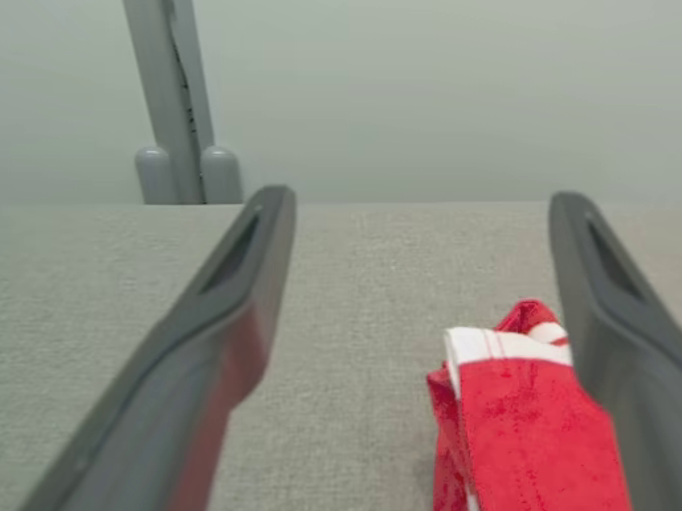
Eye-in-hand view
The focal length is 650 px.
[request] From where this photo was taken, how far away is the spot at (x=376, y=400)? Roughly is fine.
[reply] 301 mm
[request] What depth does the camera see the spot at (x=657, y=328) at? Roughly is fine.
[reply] 74 mm
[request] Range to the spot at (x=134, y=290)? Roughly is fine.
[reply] 365 mm
